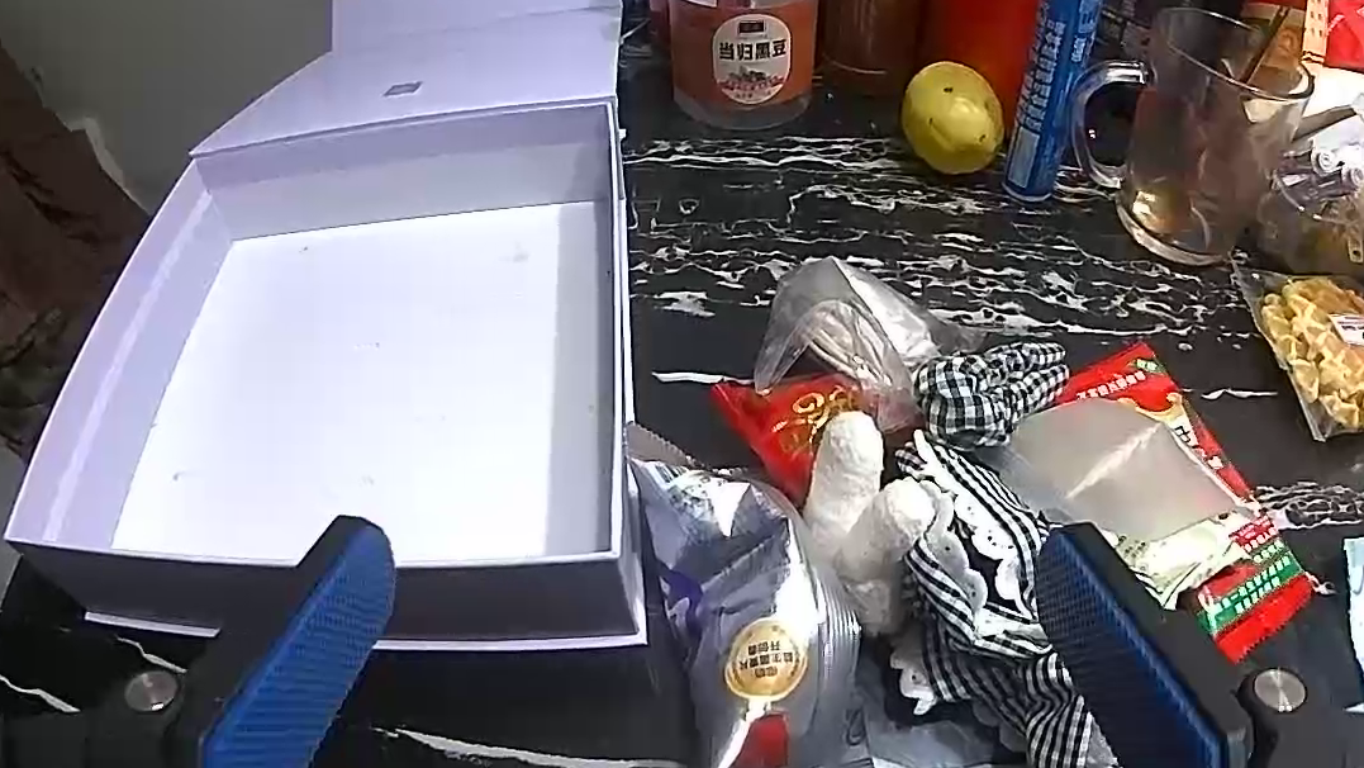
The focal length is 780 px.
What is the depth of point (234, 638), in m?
0.074
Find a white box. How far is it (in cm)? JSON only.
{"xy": [369, 312], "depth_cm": 32.6}
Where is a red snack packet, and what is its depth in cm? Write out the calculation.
Position in the image: (776, 421)
Opposite edges: (752, 450), (826, 375)
Apparent size = √((826 − 752)² + (450 − 375)²) = 105 px
Real size ≈ 3.5 cm
Distance from the camera = focal length × real size ÷ apparent size = 780 × 3.5 ÷ 105 = 26.0 cm
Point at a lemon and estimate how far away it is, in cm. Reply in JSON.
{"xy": [953, 123], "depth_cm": 36.3}
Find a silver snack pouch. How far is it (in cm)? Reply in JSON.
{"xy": [763, 626], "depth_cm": 18.5}
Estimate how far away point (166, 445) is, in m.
0.270
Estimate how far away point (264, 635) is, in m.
0.075
